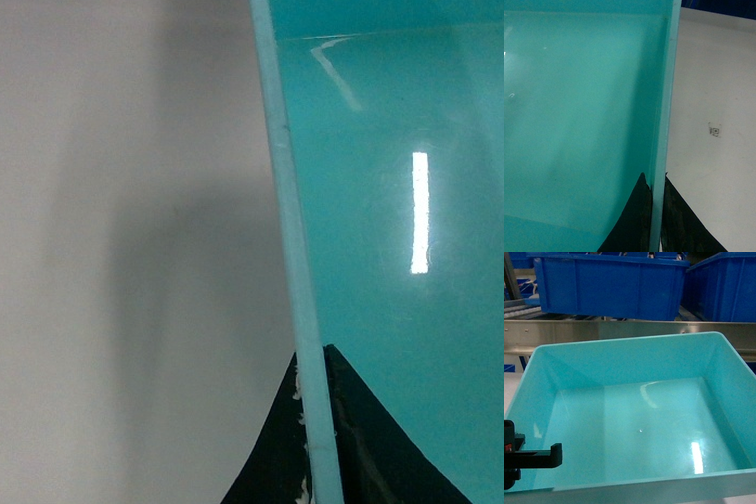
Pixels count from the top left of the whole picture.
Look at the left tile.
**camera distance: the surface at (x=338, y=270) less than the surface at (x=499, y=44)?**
Yes.

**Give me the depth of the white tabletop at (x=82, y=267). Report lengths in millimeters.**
255

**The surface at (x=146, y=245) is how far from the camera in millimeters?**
261

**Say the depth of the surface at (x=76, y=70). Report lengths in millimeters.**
319

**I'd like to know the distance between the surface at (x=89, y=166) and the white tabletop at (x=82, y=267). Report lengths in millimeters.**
71

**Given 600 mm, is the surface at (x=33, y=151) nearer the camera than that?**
Yes.

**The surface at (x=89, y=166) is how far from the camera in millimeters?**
286

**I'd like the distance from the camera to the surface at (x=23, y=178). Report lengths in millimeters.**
281

